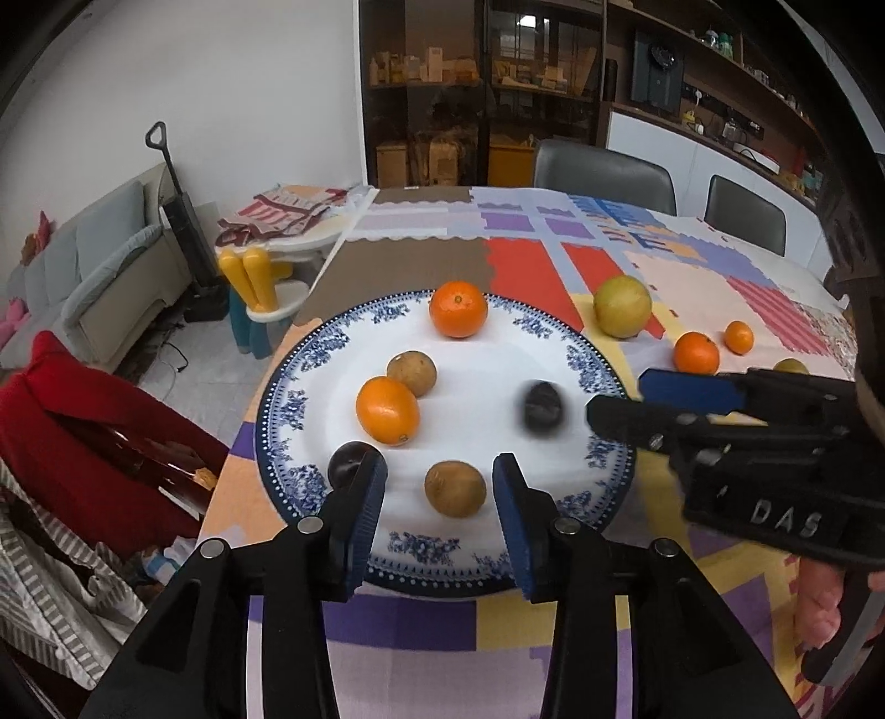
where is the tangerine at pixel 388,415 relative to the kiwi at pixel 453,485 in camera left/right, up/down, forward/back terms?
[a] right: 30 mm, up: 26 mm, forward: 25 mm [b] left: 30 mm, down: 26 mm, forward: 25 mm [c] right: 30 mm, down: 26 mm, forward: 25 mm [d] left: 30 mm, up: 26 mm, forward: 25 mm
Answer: [d]
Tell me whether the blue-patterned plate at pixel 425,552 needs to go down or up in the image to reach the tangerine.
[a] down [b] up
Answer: [b]
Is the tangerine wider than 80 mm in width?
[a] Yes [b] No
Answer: [b]
